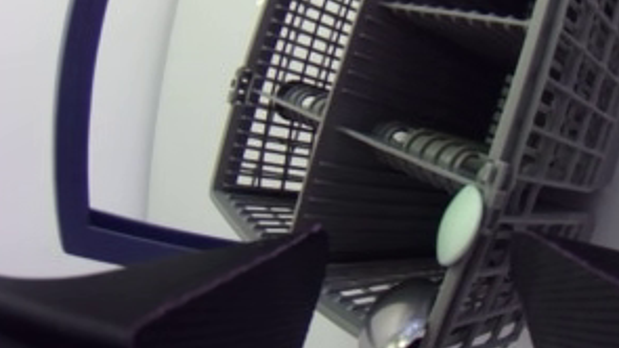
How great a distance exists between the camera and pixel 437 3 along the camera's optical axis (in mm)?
185

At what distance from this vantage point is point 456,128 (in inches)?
8.67

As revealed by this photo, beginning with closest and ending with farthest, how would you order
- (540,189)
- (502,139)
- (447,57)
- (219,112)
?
1. (502,139)
2. (540,189)
3. (447,57)
4. (219,112)

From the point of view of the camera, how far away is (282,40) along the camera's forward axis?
23.3 centimetres

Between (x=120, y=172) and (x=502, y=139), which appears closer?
(x=502, y=139)

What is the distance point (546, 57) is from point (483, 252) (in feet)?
0.187

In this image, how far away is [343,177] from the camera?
0.623ft

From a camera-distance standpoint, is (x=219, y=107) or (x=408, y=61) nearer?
(x=408, y=61)

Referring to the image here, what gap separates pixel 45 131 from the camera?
23.00 inches

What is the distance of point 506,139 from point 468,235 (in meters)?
0.028

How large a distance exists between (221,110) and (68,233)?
38.8 centimetres

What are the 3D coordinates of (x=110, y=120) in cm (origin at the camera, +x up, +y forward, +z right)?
(6.8, 64.5, -29.1)

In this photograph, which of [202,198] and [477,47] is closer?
[477,47]

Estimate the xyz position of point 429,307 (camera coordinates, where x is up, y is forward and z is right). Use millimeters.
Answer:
(-41, 137, 35)

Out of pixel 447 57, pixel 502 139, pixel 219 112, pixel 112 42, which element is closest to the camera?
pixel 502 139

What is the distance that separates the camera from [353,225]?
202mm

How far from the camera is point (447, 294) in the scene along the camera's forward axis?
127 millimetres

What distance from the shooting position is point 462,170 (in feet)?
0.505

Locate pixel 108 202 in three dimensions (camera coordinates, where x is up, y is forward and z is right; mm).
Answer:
(-46, 640, -291)

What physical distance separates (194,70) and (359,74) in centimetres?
44.9

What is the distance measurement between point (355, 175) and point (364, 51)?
0.165 ft

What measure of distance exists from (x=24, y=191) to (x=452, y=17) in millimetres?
609

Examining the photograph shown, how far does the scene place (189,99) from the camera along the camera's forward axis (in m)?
0.578
